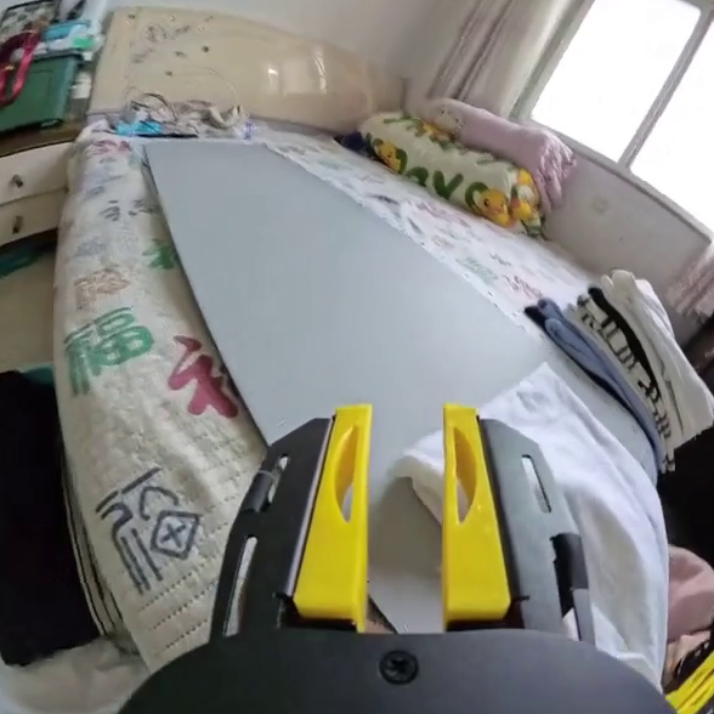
**Tell which is farther away: pixel [412, 192] or pixel [231, 277].**
pixel [412, 192]

**Quick one: pixel [663, 358] nearer the lens than pixel [451, 187]? Answer yes or no.**
yes

**whats closer to the camera pixel [668, 171] or pixel [514, 103]**
pixel [668, 171]

**Guess how far pixel [436, 153] is from the lens. Report lengths in m. Leave out the unit.**
1.77

**need distance pixel [231, 277] to pixel [412, 192]
Report lengths in m. Leave out the unit.**
1.28

**how far is pixel [451, 187] from pixel [514, 103] in real life
Report lengths in m. Leave out the unit.**
1.34

**Tell me how far it is between pixel [436, 153] and pixel [663, 358]. Report lengths in m. Leave out the unit.**
1.70

